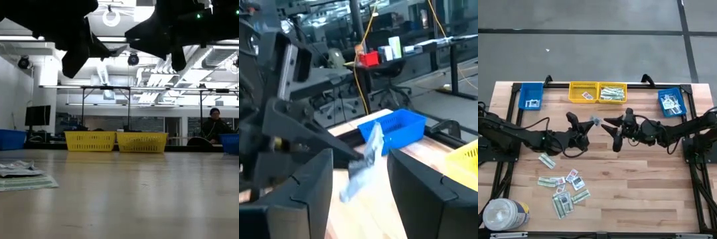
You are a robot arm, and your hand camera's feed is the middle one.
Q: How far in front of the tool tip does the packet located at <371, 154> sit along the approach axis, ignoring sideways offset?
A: about 33 millimeters
